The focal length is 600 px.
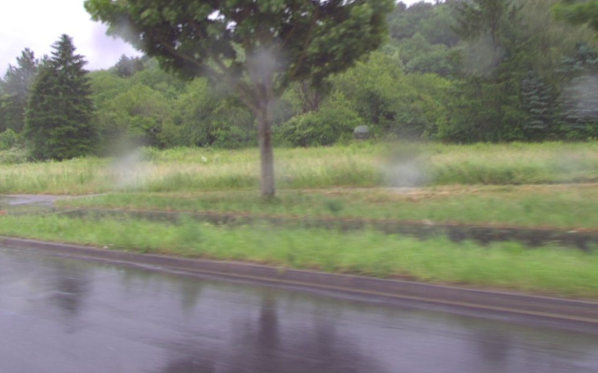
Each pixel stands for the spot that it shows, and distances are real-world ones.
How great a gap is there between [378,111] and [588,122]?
26766mm

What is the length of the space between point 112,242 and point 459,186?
14034mm

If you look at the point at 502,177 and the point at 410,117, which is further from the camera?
the point at 410,117

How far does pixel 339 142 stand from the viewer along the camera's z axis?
6500cm

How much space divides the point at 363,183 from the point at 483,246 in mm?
14448

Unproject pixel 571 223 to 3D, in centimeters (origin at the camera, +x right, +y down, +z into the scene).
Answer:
(465, 61, 1047)

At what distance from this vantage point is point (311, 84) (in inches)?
760

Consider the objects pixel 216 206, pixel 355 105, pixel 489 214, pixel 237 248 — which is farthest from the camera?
pixel 355 105

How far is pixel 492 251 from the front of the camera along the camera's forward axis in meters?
7.60

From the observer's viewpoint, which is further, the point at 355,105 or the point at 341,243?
the point at 355,105

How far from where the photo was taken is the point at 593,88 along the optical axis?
54.7m

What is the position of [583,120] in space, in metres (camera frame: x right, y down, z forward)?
(25.14, -5.75, 53.86)

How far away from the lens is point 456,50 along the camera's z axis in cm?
6055

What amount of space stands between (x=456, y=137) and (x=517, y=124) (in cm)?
580

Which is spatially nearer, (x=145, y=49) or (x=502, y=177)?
(x=145, y=49)

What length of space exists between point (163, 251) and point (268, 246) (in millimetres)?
1819

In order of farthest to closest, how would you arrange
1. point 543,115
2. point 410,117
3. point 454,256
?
point 410,117 → point 543,115 → point 454,256

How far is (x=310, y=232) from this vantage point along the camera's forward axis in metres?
9.32

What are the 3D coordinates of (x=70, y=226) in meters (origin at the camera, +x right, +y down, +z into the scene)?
(-5.03, 0.86, 12.93)

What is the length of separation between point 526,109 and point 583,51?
6815mm

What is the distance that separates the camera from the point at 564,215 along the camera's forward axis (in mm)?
12078

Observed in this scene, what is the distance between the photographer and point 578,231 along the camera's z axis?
9879mm

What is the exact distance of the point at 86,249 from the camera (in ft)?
33.4
